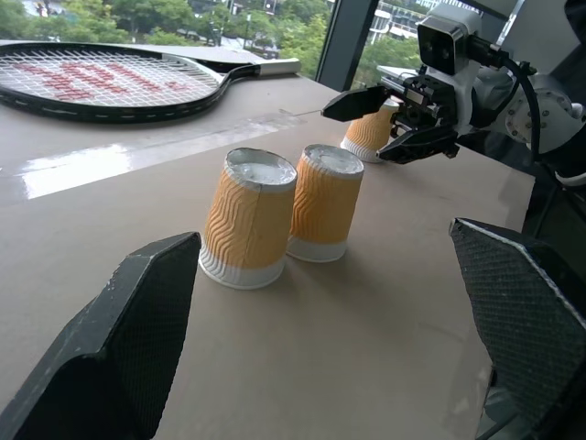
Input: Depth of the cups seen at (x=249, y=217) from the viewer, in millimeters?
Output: Approximately 244 millimeters.
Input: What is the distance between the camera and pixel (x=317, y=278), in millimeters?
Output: Looks like 296 millimeters.
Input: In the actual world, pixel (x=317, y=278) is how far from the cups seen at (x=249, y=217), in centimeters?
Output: About 8.6 centimeters apart.
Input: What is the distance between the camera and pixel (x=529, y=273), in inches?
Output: Around 2.7 inches.
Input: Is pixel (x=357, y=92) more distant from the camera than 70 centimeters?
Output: Nope
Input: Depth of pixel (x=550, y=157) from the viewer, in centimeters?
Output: 37.7 centimeters, roughly.
